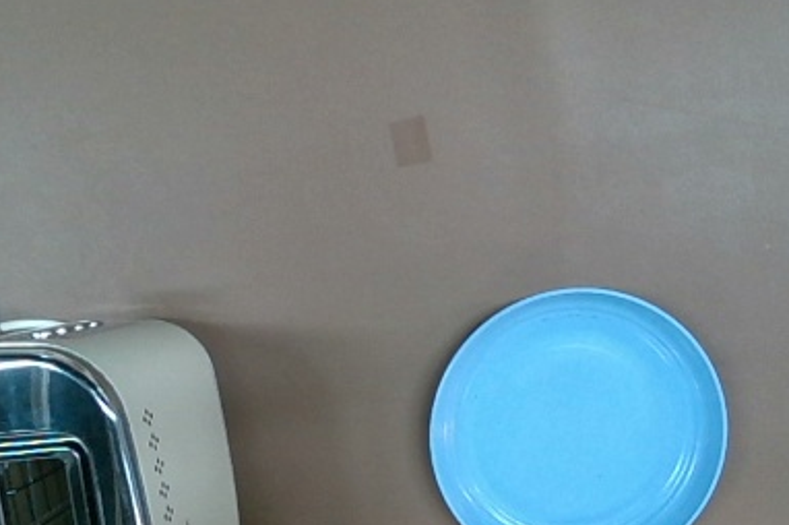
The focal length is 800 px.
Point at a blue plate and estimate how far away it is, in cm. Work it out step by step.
Location: (581, 424)
Endpoints: (432, 431), (726, 431)
Apparent size = 726 - 432 = 294 px
Physical size: about 19.7 cm
Distance = focal length * physical size / apparent size = 800 * 19.7 / 294 = 53.6 cm
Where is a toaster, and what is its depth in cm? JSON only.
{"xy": [79, 428], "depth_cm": 38.1}
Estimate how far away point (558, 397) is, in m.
0.547
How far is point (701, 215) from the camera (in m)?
0.534
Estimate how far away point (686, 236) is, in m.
0.536
